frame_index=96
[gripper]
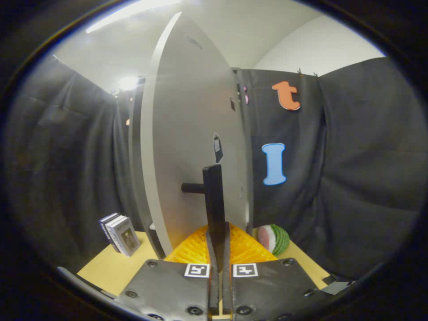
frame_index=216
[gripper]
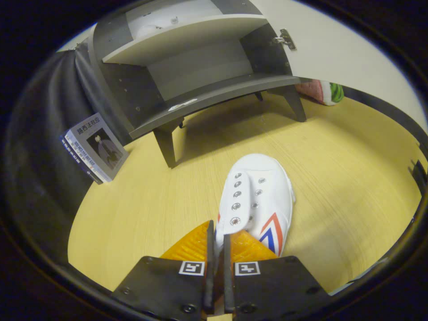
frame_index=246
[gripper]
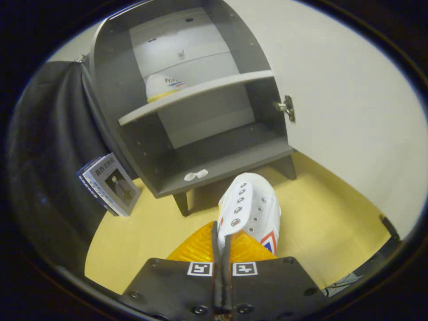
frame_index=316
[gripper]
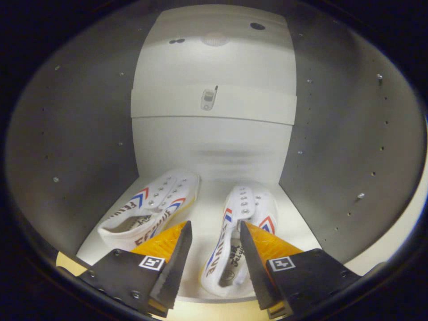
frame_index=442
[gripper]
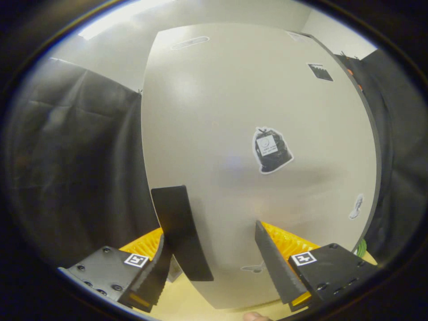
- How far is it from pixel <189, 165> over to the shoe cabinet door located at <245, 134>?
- Around 7.5 centimeters
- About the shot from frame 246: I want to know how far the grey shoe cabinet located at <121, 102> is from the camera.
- Around 25.6 centimeters
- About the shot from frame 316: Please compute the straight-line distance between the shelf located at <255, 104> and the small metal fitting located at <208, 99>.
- Around 8.7 centimeters
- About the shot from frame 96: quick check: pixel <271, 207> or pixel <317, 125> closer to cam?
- Pixel <317, 125>
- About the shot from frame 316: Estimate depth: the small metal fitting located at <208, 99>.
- Around 24.9 centimeters
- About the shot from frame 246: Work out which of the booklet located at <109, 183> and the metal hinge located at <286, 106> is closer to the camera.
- The metal hinge
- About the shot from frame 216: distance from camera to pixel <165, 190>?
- Around 27.3 centimeters
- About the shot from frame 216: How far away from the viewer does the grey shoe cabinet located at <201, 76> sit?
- Around 42.7 centimeters
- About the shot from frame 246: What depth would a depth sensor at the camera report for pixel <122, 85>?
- Around 26.9 centimeters
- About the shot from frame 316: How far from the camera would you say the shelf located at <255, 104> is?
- Around 25.1 centimeters
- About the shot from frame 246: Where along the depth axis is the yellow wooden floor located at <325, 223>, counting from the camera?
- Around 21.8 centimeters
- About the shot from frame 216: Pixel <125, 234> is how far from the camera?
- Around 21.1 centimeters
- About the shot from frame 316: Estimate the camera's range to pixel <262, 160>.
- Around 29.9 centimeters
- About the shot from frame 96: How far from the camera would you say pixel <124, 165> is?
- Around 86.8 centimeters
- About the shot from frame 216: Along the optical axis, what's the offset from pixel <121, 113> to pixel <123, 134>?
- Around 42.7 centimeters
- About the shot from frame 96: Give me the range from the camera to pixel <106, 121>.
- Around 81.8 centimeters
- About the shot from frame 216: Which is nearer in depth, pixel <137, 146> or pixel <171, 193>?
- Pixel <171, 193>
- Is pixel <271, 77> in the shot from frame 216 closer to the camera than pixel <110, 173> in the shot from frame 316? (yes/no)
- No
